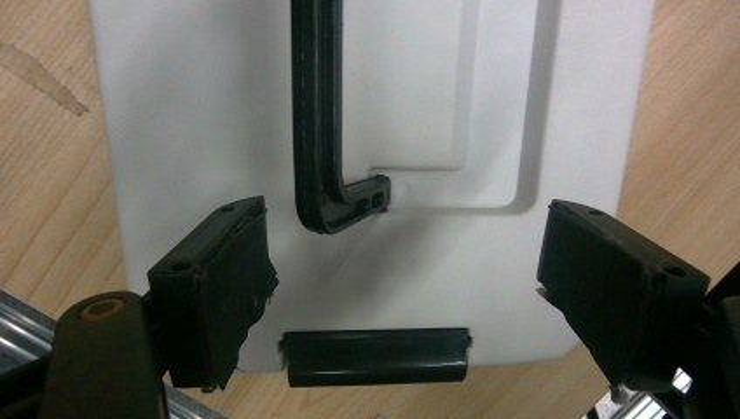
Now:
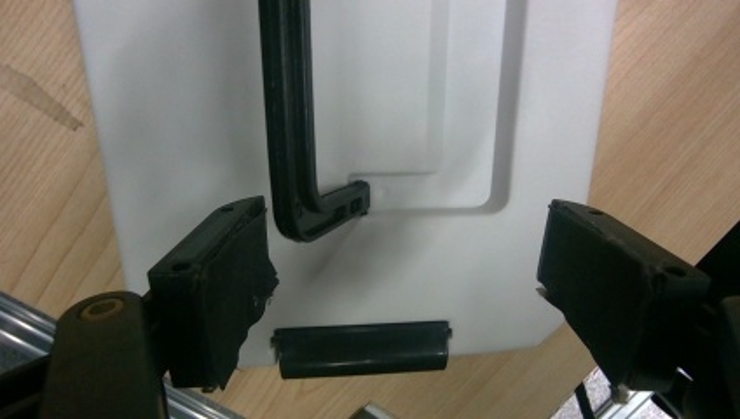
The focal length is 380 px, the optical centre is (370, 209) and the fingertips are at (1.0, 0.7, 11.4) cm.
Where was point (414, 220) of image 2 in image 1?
[436, 219]
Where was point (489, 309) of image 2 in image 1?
[512, 317]
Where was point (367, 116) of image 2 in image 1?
[391, 106]
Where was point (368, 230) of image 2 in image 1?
[388, 228]
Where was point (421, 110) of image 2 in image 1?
[448, 103]
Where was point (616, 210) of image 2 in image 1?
[643, 216]
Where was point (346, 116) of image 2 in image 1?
[370, 104]
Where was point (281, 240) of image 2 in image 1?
[300, 232]
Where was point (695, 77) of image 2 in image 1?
[728, 80]
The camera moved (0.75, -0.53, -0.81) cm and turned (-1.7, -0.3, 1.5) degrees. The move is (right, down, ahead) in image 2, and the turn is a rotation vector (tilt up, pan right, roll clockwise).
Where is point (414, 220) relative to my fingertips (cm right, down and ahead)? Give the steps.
Match in image 1: (436, 219)
Lens distortion: small
Corrected for the turn = (436, 219) rotated by (1.7, 0.3, -1.5) degrees = (438, 206)
Parallax in x = 438 - 414 = 24 px
Pixels from centre = 438 - 370 = 68 px
Depth = (focal length * move right - pixels from centre * move ahead) / parallax = (380 * 0.75 - 68 * (-0.81)) / 24 = (285 - (-55.08)) / 24 = 340.08 / 24 = 14.2 cm
Right of the camera = (x - centre x) * depth / focal length = (414 - 370) * 14.2 / 380 = 1.6 cm
Down from the camera = (y - centre y) * depth / focal length = (220 - 209) * 14.2 / 380 = 0.4 cm
From the fingertips = (right, down, depth) - fingertips = (1.6, 0.4, 14.2) - (1.0, 0.7, 11.4) = (0.6, -0.3, 2.8) cm
Between the fingers? no
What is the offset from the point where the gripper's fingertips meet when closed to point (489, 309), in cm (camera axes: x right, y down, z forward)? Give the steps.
Match in image 1: (512, 317)
Lens distortion: small
Corrected for the turn = (512, 317) rotated by (1.7, 0.3, -1.5) degrees = (516, 301)
Parallax in x = 516 - 489 = 27 px
Pixels from centre = 516 - 370 = 146 px
Depth = (focal length * move right - pixels from centre * move ahead) / parallax = (380 * 0.75 - 146 * (-0.81)) / 27 = (285 - (-118.26)) / 27 = 403.26 / 27 = 14.9 cm
Right of the camera = (x - centre x) * depth / focal length = (489 - 370) * 14.9 / 380 = 4.7 cm
Down from the camera = (y - centre y) * depth / focal length = (309 - 209) * 14.9 / 380 = 3.9 cm
From the fingertips = (right, down, depth) - fingertips = (4.7, 3.9, 14.9) - (1.0, 0.7, 11.4) = (3.7, 3.2, 3.5) cm
Between the fingers? no
